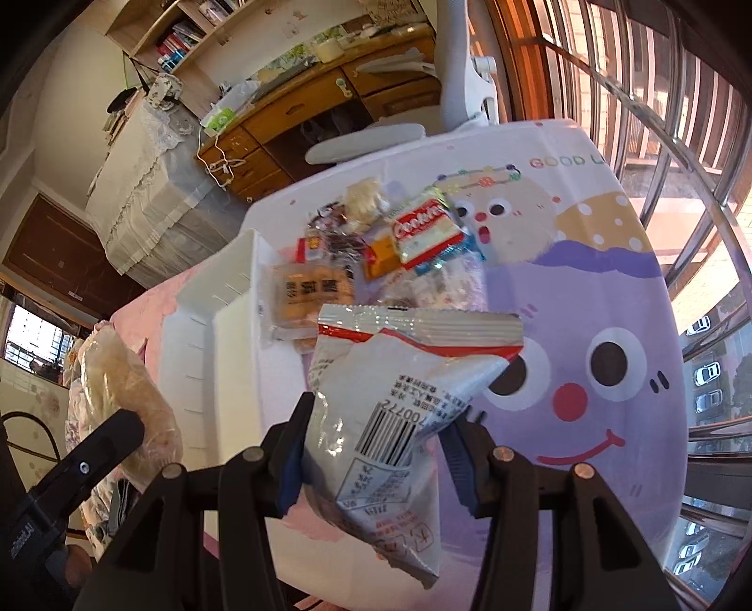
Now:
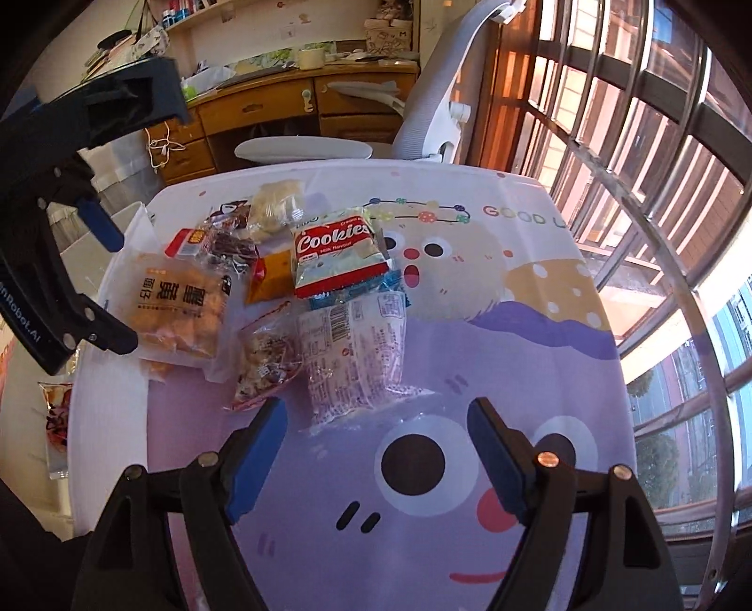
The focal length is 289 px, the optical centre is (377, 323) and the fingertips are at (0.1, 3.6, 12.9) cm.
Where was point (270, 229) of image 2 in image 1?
[367, 222]
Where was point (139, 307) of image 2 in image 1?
[289, 304]
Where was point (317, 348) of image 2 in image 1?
[428, 302]
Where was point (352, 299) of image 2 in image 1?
[444, 263]
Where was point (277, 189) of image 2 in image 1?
[361, 188]
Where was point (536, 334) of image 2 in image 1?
[586, 264]
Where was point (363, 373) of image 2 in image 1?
[461, 313]
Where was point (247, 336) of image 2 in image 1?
[375, 304]
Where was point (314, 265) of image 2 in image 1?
[411, 244]
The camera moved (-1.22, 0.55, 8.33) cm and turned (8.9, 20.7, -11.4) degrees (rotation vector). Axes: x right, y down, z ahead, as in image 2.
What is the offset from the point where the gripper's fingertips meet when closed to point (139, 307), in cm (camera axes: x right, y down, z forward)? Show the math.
In image 1: (289, 304)
Lens distortion: too large to triangulate
Depth by eye ≈ 15.2 cm
Right of the camera ≈ -16.9 cm
Down from the camera ≈ -1.1 cm
Offset = (right, down, depth) - fingertips = (-16.9, -1.1, 15.2) - (0.1, 3.6, 12.9) = (-17.0, -4.7, 2.3) cm
If I closed now, would that point be between the fingertips? no
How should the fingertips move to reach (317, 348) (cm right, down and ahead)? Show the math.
In image 1: (428, 302)
Lens distortion: small
Without the rotation = (428, 302) rotated by (-8.9, -20.7, 11.4) degrees = (322, 347)
Parallax in x = 322 - 317 = 5 px, too small to triangulate
Depth by eye ≈ 17.2 cm
Right of the camera = (x - centre x) * depth / focal length = (317 - 377) * 17.2 / 289 = -3.6 cm
Down from the camera = (y - centre y) * depth / focal length = (348 - 323) * 17.2 / 289 = 1.5 cm
Offset = (right, down, depth) - fingertips = (-3.6, 1.5, 17.2) - (0.1, 3.6, 12.9) = (-3.7, -2.1, 4.3) cm
If I closed now, would that point be between the fingertips? no
